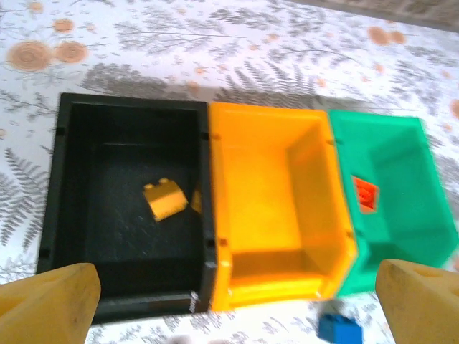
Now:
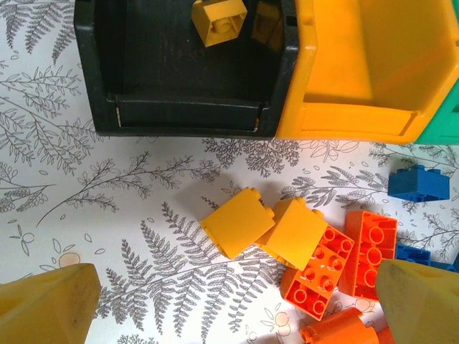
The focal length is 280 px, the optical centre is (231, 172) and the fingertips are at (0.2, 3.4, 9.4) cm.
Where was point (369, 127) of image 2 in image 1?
[289, 293]
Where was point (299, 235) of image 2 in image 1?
out of view
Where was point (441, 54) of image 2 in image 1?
[338, 239]
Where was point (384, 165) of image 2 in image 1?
[314, 309]
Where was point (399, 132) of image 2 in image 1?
[317, 292]
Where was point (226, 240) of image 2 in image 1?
out of view
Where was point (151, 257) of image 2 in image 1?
out of view
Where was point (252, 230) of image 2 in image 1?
out of view
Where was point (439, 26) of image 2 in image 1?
[335, 216]
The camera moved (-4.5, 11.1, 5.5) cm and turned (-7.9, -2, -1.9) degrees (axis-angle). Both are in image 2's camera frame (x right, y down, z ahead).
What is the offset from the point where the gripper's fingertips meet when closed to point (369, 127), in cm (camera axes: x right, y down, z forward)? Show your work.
Match in image 1: (289, 293)
Lens distortion: small
Corrected for the turn = (289, 293) rotated by (7.9, 2, 1.9) degrees = (293, 252)
Parallax in y = 252 - 127 = 125 px
Pixels from centre = 252 - 172 = 80 px
Depth = (focal length * move down - pixels from centre * move ahead) / parallax = (280 * 11.1 - 80 * 5.5) / 125 = (3108 - 440) / 125 = 2668 / 125 = 21.3 cm
Right of the camera = (x - centre x) * depth / focal length = (369 - 231) * 21.3 / 280 = 10.5 cm
Down from the camera = (y - centre y) * depth / focal length = (127 - 172) * 21.3 / 280 = -3.4 cm
Offset = (right, down, depth) - fingertips = (10.5, -3.4, 21.3) - (0.2, 3.4, 9.4) = (10.3, -6.8, 11.9) cm
If I closed now, would that point be between the fingertips? no
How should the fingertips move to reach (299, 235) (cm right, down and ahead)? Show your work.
Match in image 1: out of view, so can't triangulate
Estimated depth: about 18.9 cm
Right of the camera = (x - centre x) * depth / focal length = (299 - 231) * 18.9 / 280 = 4.6 cm
Down from the camera = (y - centre y) * depth / focal length = (235 - 172) * 18.9 / 280 = 4.3 cm
Offset = (right, down, depth) - fingertips = (4.6, 4.3, 18.9) - (0.2, 3.4, 9.4) = (4.4, 0.9, 9.5) cm
If I closed now, would that point be between the fingertips? no
